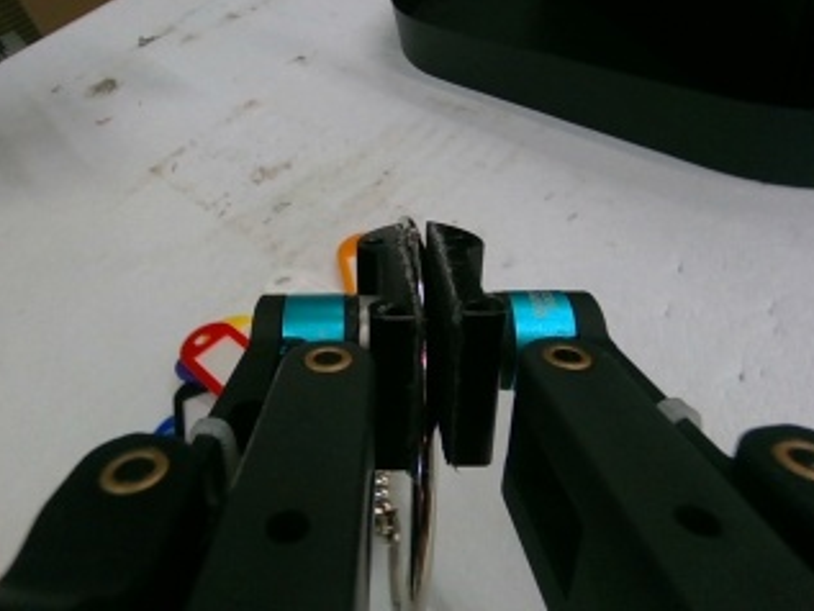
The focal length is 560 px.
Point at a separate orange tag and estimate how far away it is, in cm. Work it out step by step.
Position in the image: (211, 347)
Opposite edges: (195, 376), (232, 327)
Size in pixels = √((232 − 195)² + (376 − 327)²) = 61 px
True size ≈ 2.2 cm
Distance = focal length × true size / size in pixels = 560 × 2.2 / 61 = 20.2 cm
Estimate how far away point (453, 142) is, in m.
0.26
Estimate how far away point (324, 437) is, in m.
0.06
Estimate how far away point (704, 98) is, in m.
0.19
